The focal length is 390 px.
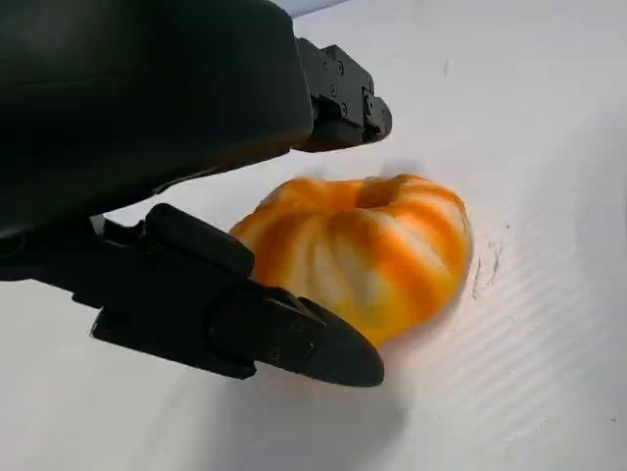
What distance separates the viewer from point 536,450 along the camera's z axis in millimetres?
118

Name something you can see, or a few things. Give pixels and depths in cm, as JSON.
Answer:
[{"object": "bread", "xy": [367, 250], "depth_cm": 13.3}, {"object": "white table", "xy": [549, 373], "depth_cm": 13.0}]

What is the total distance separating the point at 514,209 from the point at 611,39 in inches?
5.45

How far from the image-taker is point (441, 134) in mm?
230

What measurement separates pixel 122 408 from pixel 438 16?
36.2cm

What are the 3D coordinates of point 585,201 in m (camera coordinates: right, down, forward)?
(0.116, -0.015, 0.166)

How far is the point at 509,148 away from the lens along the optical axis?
0.202 meters

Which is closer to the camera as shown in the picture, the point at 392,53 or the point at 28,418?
the point at 28,418

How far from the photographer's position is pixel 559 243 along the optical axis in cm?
15.9

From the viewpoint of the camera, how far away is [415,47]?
305 millimetres

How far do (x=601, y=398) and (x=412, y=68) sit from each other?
24.4cm

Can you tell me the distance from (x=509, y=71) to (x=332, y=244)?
0.623ft

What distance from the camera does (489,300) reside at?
15.5 cm

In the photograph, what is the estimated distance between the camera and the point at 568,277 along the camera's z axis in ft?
0.487

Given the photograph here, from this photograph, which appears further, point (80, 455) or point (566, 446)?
point (80, 455)

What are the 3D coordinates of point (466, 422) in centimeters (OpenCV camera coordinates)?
(5.0, 6.3, 13.0)

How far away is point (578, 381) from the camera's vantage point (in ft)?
0.412

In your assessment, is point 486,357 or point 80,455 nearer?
point 486,357
